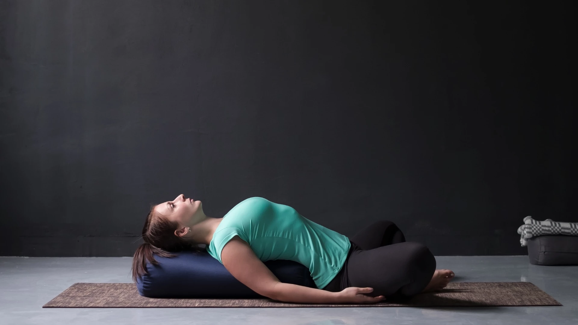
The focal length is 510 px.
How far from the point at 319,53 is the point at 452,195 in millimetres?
1540

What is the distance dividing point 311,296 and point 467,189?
6.80ft

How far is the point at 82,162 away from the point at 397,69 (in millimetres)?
2627

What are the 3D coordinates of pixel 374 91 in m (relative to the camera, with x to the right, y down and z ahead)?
(0.68, -0.56, 4.00)

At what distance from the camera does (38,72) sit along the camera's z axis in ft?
13.4

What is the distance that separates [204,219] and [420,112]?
210cm

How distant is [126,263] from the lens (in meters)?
3.76

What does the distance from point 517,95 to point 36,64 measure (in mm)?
3831

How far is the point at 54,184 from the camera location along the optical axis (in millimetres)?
4070

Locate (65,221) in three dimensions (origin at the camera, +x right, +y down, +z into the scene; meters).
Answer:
(-1.80, 0.48, 4.07)

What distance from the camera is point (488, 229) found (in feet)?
13.0

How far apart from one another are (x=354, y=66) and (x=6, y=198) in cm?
298

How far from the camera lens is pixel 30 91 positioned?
4070mm

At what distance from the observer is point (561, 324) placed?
211cm

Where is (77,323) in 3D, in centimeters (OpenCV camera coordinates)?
(-91, 69, 219)

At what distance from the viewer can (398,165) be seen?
4.00m

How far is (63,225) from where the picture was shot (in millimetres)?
4066

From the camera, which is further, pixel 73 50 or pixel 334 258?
pixel 73 50

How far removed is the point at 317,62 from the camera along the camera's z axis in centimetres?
402

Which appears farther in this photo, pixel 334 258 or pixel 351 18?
pixel 351 18

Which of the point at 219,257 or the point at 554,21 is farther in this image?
the point at 554,21
